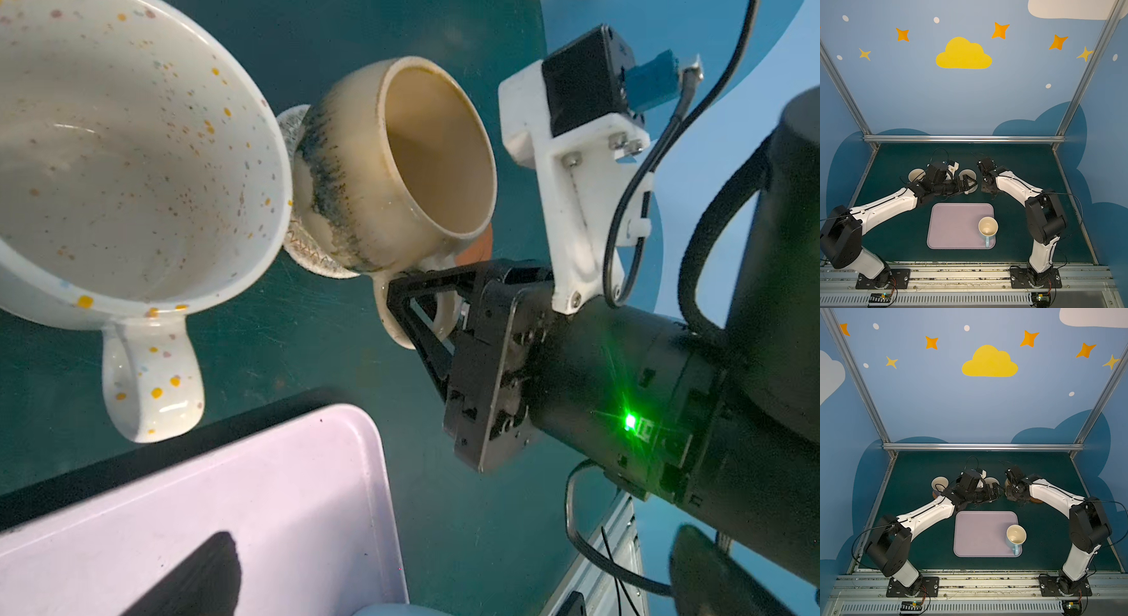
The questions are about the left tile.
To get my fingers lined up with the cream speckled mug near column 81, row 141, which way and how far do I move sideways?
157 millimetres to the left
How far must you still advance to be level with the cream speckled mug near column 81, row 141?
133 millimetres
